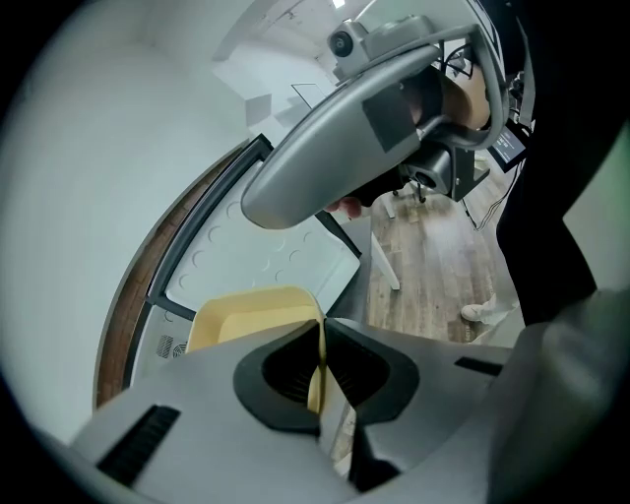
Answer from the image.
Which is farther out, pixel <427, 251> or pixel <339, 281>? Pixel <427, 251> is more distant.
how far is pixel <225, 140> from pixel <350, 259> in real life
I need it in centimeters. I get 117.7 centimetres.
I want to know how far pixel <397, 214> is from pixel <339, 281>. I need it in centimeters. I get 136.5 centimetres.
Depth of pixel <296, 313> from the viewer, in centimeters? Estimated at 14.4 centimetres.
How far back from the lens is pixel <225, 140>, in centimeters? Estimated at 82.1 centimetres.
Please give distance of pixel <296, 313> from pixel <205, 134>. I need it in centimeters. About 124.1 centimetres, straight-line.
